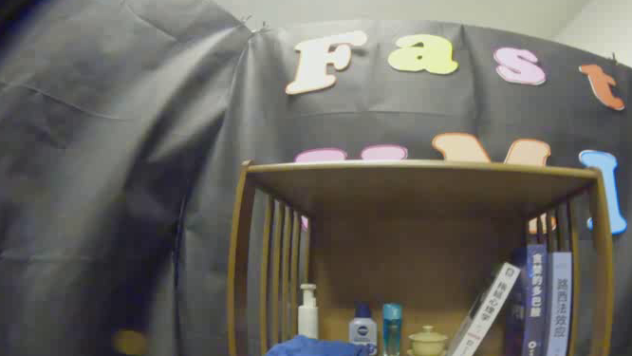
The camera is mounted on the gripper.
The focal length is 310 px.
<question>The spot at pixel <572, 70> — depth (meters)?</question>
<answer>0.888m</answer>
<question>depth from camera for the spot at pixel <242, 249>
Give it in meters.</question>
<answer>0.454m</answer>
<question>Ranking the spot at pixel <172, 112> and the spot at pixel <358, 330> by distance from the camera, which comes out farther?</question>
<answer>The spot at pixel <172, 112></answer>
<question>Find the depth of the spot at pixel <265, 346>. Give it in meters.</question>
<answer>0.455m</answer>
